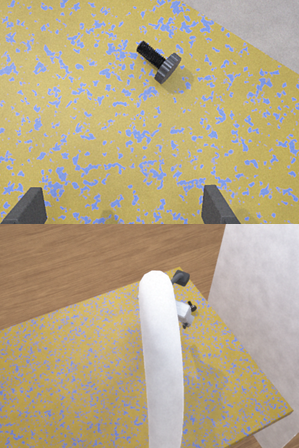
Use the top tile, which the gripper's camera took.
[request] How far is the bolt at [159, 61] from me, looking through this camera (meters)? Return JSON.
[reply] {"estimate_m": 0.206}
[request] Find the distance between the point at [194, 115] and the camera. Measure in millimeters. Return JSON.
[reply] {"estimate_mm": 217}
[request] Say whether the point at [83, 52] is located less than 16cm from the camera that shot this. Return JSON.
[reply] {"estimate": false}
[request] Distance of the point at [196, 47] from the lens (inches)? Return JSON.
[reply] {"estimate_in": 9.1}
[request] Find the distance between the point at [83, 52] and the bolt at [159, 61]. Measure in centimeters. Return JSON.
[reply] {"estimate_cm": 7.7}
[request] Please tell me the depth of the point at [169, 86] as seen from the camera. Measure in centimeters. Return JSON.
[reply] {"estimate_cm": 22.2}
